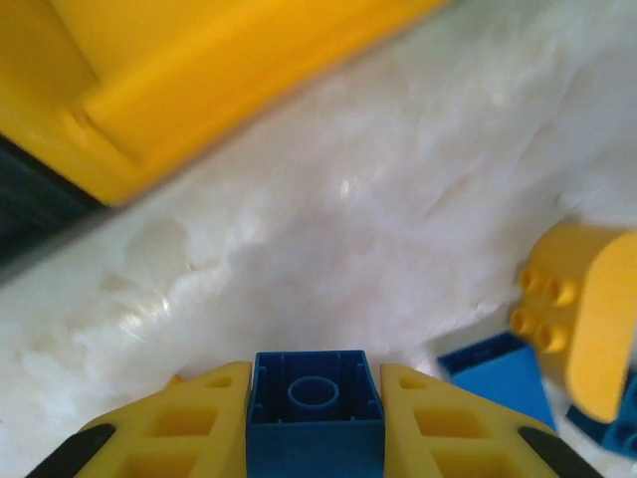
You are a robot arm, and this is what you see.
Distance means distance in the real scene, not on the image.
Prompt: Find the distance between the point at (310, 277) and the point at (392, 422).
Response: About 86 mm

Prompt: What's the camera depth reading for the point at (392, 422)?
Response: About 66 mm

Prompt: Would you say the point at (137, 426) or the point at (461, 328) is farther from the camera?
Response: The point at (461, 328)

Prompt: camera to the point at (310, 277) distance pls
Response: About 149 mm

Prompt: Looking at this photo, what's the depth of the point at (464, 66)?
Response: About 141 mm

